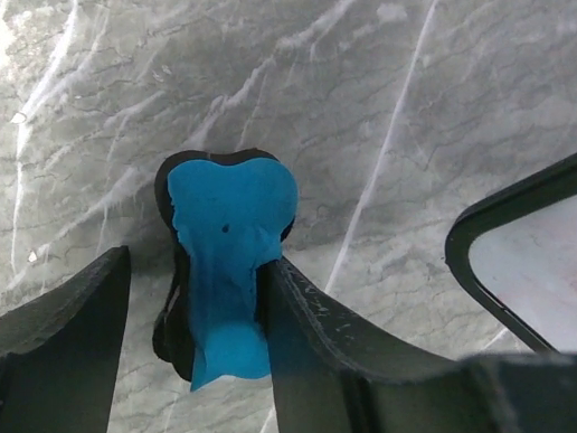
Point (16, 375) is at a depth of 6 centimeters.
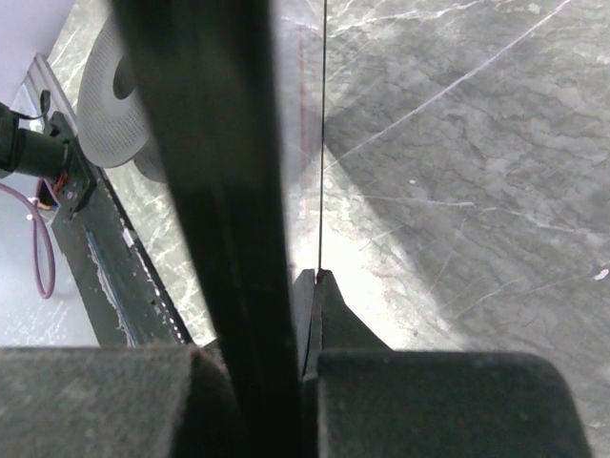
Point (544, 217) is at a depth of 24 centimeters.
